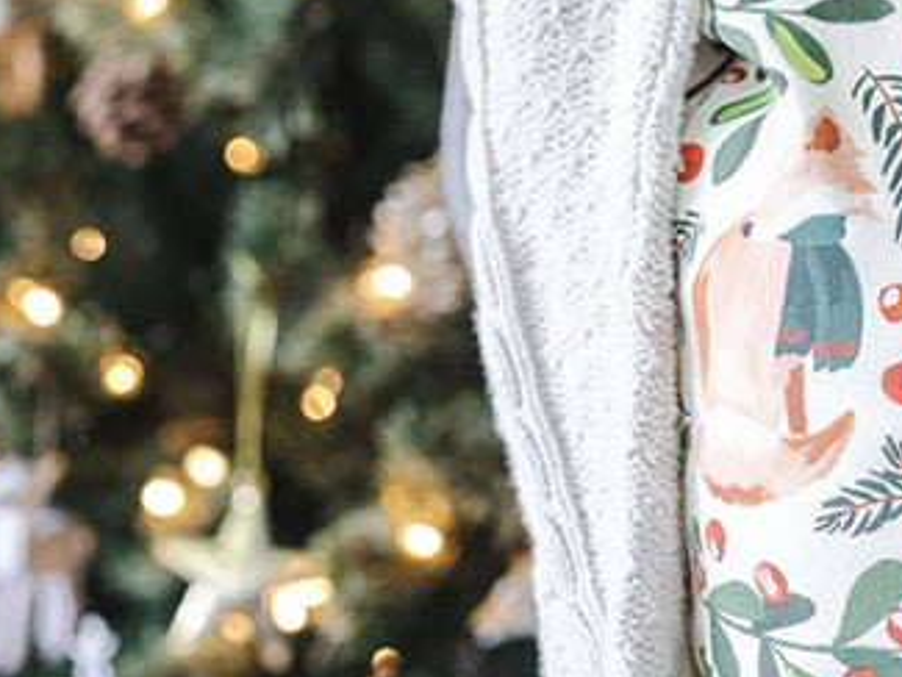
Q: What depth does the camera see the white knit blanket seen at (592, 240) at, in centimetres? Answer in JSON.
A: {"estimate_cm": 92.5}
Q: How far is pixel (820, 498) to pixel (517, 104), in centimetres? Answer in JSON.
A: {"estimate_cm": 17.3}
Q: At what distance from the camera does pixel (553, 92) appear, in centimetres? Answer in JSON.
A: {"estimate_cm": 93.3}
Q: Has the hanging ornament seen at (242, 525) got more than 200 centimetres of space between it and the camera? Answer in JSON.
A: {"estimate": false}
